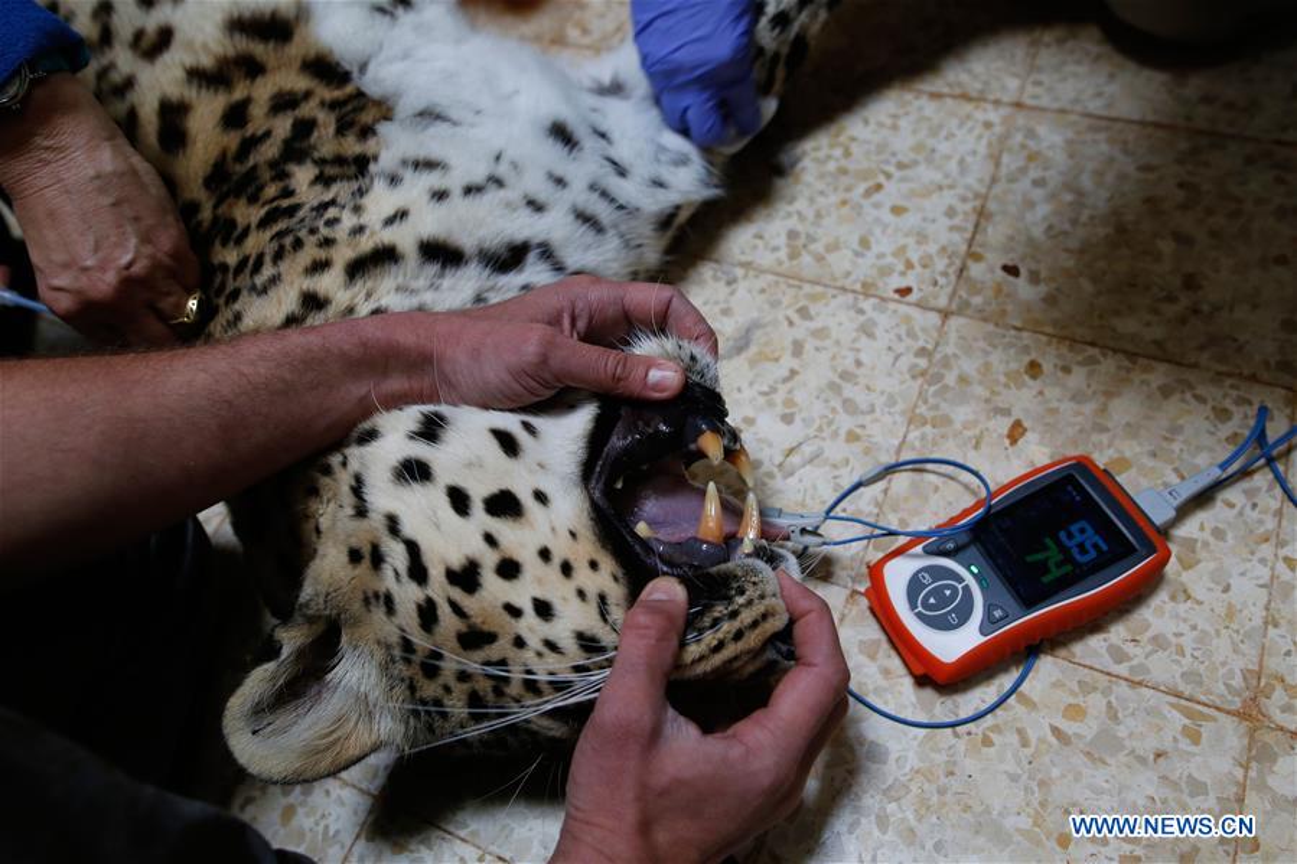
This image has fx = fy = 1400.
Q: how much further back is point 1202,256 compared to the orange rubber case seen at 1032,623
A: Around 10.4 cm
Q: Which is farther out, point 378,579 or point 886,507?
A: Point 886,507
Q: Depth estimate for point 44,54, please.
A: Around 68.4 cm
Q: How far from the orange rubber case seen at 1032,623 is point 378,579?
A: Around 30.2 cm
